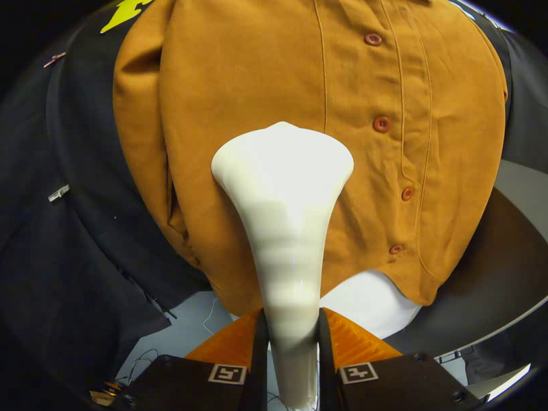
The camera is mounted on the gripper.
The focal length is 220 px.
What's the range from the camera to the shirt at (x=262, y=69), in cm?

It's about 14.3 centimetres away.

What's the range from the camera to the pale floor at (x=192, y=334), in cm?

It's about 111.5 centimetres away.

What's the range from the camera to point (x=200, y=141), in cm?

It's about 17.0 centimetres away.

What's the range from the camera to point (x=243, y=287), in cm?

It's about 25.9 centimetres away.

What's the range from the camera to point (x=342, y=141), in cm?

It's about 17.5 centimetres away.

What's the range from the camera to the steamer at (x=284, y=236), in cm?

It's about 13.1 centimetres away.

